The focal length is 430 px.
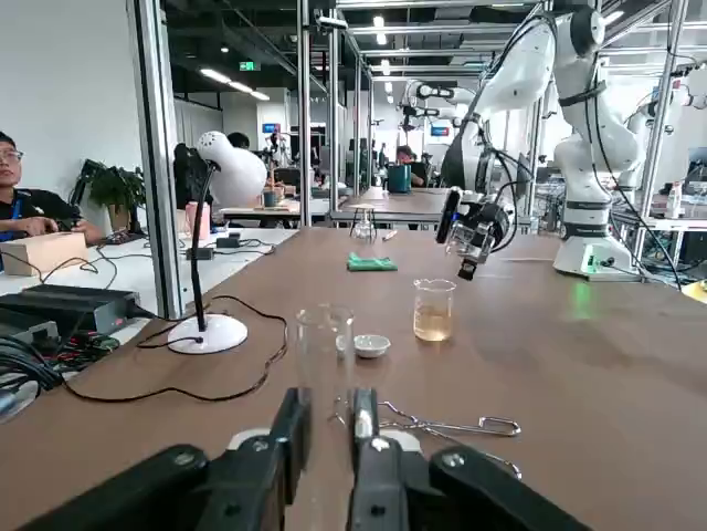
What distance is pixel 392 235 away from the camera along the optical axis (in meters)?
1.839

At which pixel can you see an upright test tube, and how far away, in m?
[325,361], 0.144 m

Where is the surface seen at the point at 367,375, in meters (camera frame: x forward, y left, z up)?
(0.649, -0.018, -0.157)

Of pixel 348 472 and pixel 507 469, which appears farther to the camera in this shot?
pixel 507 469

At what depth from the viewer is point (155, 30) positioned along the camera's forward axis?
0.744m

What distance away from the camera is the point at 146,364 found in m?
0.681

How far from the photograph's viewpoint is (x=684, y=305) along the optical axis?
95.8 centimetres

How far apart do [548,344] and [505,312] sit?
0.172 m

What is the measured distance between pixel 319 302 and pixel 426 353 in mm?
329

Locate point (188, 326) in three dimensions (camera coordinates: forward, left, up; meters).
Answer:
(0.776, 0.303, -0.100)

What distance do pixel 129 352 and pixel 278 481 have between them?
71.4 cm

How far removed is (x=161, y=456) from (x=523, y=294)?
40.99 inches

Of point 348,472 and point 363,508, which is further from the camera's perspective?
point 348,472

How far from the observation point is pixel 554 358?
70.6 cm

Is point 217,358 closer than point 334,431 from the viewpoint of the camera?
No

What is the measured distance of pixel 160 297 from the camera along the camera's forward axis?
2.790ft

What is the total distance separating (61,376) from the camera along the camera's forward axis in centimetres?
62.2

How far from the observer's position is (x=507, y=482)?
0.093 metres
